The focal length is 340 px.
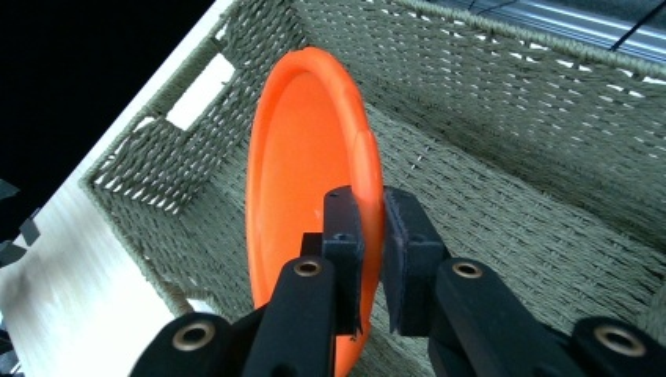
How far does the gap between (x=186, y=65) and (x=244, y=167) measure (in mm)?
120

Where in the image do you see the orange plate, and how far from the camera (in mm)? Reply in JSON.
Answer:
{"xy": [303, 179], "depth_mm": 200}

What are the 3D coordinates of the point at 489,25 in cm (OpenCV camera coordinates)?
(9.5, -9.8, 20.5)

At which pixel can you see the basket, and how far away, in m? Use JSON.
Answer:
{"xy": [520, 157], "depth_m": 0.282}

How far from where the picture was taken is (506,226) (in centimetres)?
26.8

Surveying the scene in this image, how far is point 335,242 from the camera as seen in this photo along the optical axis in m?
0.075

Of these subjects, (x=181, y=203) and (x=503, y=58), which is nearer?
(x=503, y=58)

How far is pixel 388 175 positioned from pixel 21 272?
523 millimetres

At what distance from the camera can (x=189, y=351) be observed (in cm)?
5.2

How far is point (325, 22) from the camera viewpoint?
1.072 ft

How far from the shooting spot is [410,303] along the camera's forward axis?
0.075 m

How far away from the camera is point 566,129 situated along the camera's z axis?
234 mm

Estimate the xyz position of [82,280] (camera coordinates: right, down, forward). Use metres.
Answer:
(-0.311, 0.114, 0.421)

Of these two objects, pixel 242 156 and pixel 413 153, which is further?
pixel 242 156

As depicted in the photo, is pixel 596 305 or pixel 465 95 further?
pixel 465 95

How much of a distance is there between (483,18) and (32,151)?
0.675m

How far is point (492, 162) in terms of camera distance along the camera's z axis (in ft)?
0.948

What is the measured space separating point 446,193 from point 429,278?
0.234 metres

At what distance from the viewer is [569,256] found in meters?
0.247
